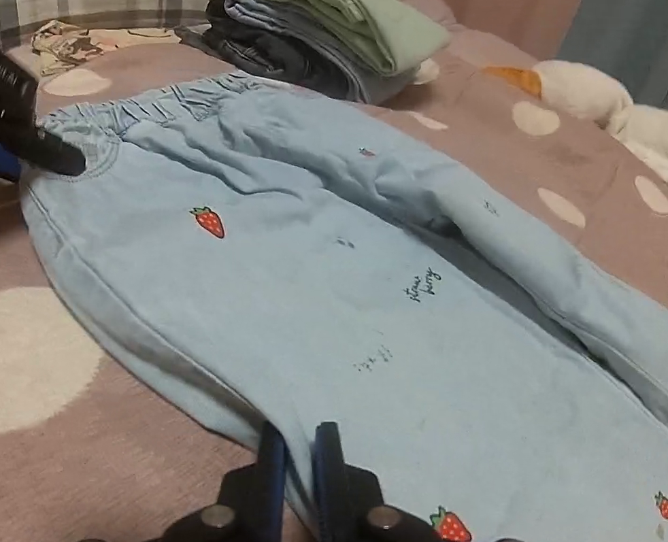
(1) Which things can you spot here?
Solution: I can see light blue trousers, a stack of folded fabric, a spotted bedspread, a white plush-looking object with an orange part, and black gripper parts.
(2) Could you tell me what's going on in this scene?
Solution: A pair of light blue trousers with a strawberry print is laid out on a pinkish-brown bedspread with pale spots. Black gripper parts reach in at the left and bottom edges, close to the trousers. Behind them are a stack of folded fabric and a white plush-looking object with an orange part.
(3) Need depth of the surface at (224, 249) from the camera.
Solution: 18.2 centimetres.
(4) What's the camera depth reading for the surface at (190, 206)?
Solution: 20.0 centimetres.
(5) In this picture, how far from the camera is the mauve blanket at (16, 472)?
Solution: 8.6 centimetres.
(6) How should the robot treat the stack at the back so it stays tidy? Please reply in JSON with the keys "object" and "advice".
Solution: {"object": "stack of folded fabric", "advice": "Support it from underneath and lift it slowly, keeping it level so the folds don't slip apart."}
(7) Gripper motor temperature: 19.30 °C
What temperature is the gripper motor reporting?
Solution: 19.30 °C
